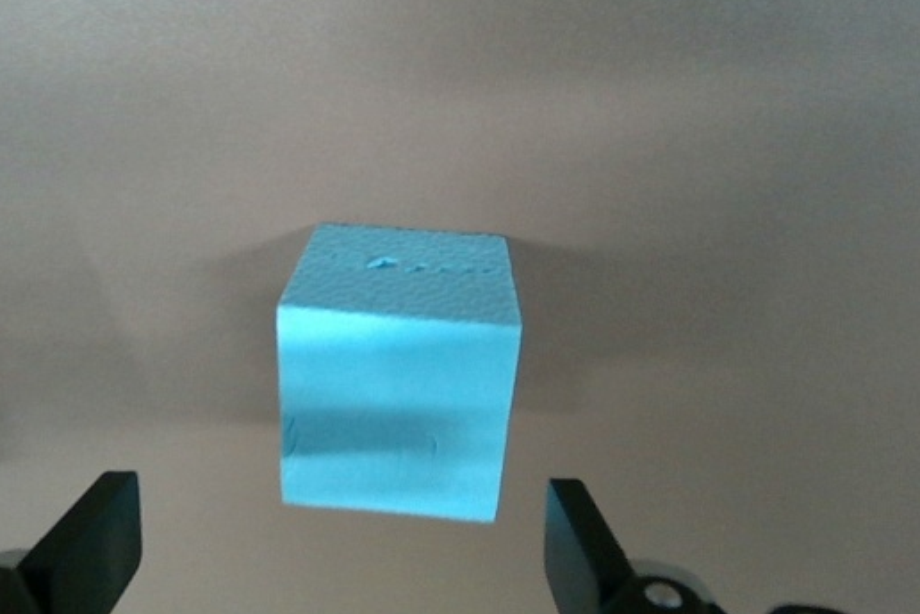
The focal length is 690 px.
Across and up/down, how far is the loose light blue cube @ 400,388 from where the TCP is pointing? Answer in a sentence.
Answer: The lateral and vertical move bringing the gripper in line with the loose light blue cube @ 400,388 is 0.5in right and 1.1in up.
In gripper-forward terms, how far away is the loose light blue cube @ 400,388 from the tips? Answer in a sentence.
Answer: For the fingertips to be even with the loose light blue cube @ 400,388, the arm must advance 0.4in.
